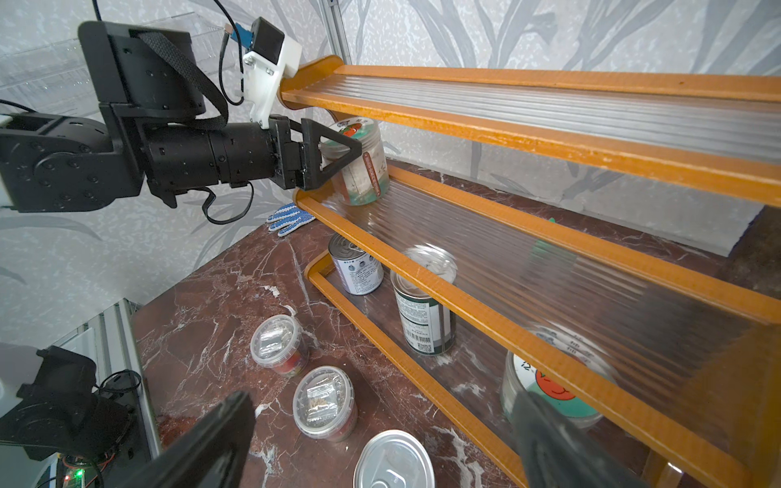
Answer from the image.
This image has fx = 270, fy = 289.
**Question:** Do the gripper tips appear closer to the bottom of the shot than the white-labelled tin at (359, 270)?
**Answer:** yes

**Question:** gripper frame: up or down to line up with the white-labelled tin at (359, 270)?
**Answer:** down

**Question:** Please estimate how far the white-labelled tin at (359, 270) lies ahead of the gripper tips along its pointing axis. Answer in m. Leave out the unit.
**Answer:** 0.303

